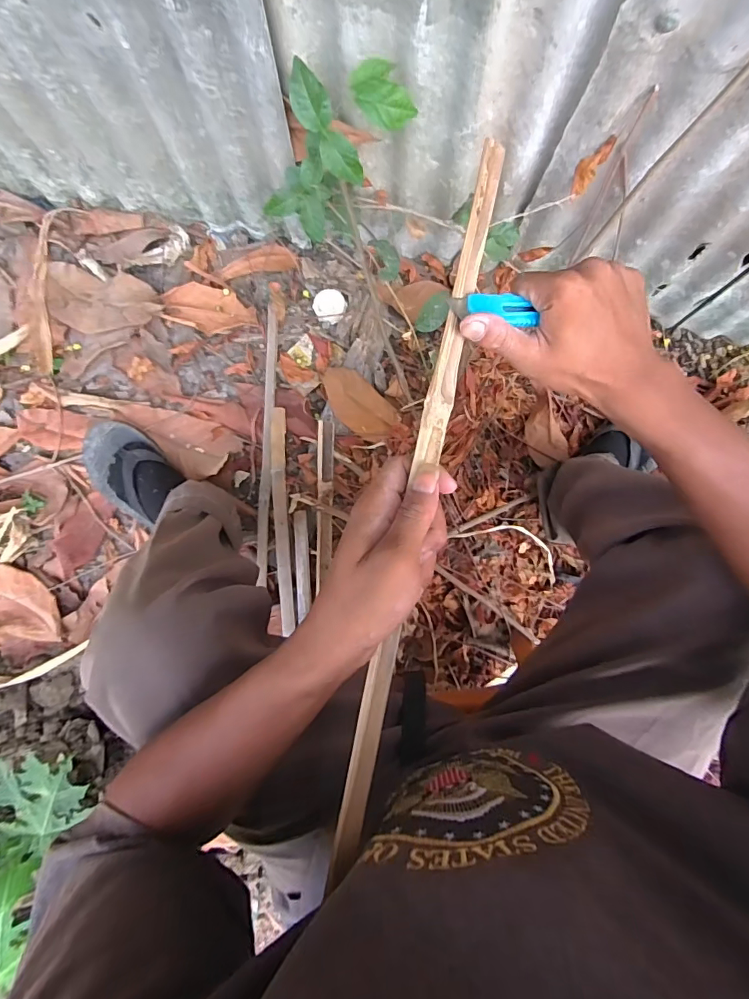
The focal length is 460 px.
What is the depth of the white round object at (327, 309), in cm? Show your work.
Endpoints: (329, 288), (329, 325)
True size ≈ 6.5 cm
Size in the image = 325 - 288 = 37 px
Depth = focal length * true size / size in the image = 460 * 6.5 / 37 = 80.8 cm
